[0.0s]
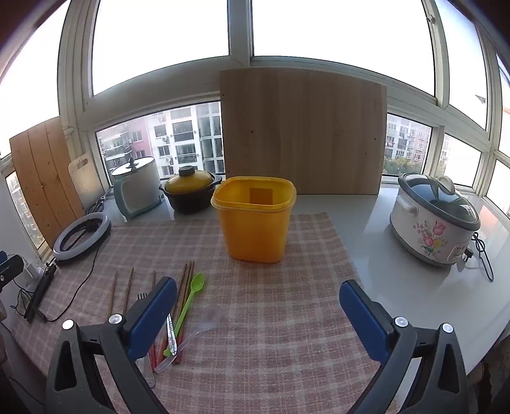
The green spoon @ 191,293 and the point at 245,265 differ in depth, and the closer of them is the green spoon @ 191,293.
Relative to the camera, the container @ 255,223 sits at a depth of 12.8 in.
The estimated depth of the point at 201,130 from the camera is 25.3 in.
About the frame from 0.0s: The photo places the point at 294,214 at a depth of 21.2 in.
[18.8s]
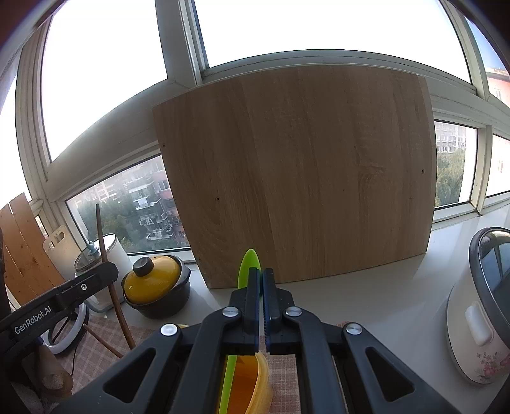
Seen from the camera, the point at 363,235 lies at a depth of 13.7 in.
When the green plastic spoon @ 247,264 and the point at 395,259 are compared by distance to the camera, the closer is the green plastic spoon @ 247,264.
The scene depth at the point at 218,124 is 11.5 in.
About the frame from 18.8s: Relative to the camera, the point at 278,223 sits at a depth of 13.9 in.
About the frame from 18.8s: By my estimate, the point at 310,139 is 11.4 in from the camera.
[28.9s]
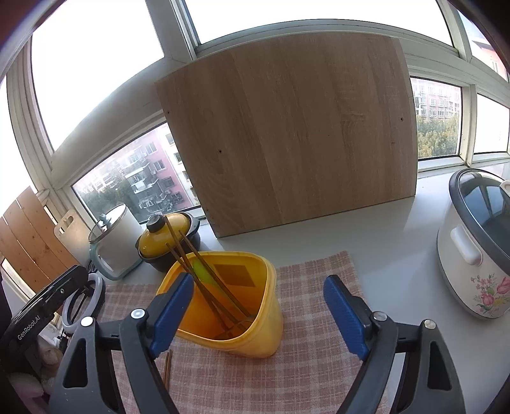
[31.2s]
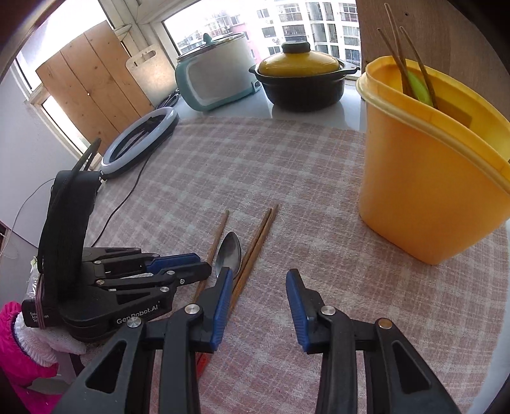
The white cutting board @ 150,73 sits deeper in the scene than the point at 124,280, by 12.8 in.
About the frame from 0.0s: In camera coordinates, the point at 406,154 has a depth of 26.6 in.
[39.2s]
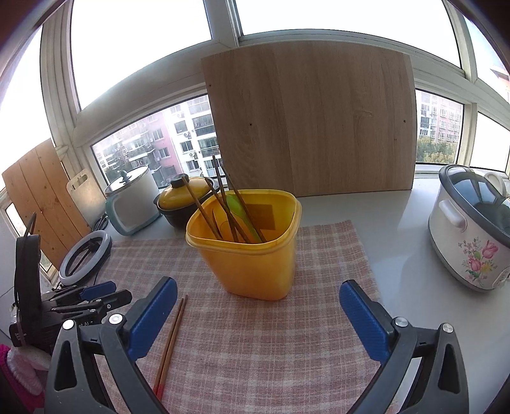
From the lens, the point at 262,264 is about 8.8 in away.
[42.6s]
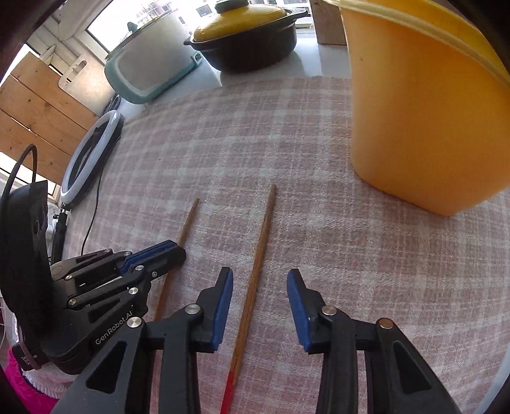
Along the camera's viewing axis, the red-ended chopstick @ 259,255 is 5.9 in out.
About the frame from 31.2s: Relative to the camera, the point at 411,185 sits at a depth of 3.6 in.
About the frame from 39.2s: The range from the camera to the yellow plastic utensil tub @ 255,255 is 8.0 in.
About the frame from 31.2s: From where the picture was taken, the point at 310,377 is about 4.9 in away.
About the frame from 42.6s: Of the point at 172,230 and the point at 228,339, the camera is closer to the point at 228,339.
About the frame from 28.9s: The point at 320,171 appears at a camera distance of 15.3 in.
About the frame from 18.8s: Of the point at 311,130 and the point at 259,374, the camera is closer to the point at 259,374.
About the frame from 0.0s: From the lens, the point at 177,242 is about 17.7 in away.
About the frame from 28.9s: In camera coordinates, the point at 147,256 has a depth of 15.8 in.
